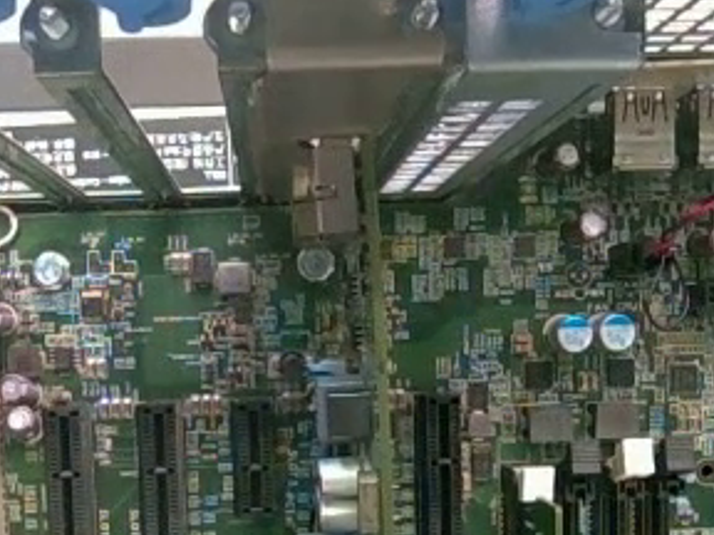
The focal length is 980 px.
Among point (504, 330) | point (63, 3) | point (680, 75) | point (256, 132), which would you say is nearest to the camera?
point (63, 3)

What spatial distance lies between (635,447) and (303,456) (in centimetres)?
7.1

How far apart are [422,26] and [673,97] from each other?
0.115 m

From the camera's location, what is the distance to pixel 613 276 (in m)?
0.225

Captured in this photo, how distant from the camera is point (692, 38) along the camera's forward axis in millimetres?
182

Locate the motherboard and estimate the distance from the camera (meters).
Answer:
(695, 370), 0.225 meters

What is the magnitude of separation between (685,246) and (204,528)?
125 mm

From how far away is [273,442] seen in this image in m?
0.214

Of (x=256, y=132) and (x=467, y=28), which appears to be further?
(x=256, y=132)

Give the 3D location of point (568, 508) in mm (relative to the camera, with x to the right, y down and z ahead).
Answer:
(47, 54, 216)

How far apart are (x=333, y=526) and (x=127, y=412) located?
2.87 inches

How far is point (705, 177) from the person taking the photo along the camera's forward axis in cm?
22.6

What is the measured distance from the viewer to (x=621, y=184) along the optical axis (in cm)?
22.3

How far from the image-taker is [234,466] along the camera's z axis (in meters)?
0.213

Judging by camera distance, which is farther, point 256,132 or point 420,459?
point 420,459

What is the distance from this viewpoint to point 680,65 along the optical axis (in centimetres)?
19.2

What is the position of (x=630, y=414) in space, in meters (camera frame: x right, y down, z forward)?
(0.061, 0.033, 0.221)

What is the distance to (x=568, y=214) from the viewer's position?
224mm
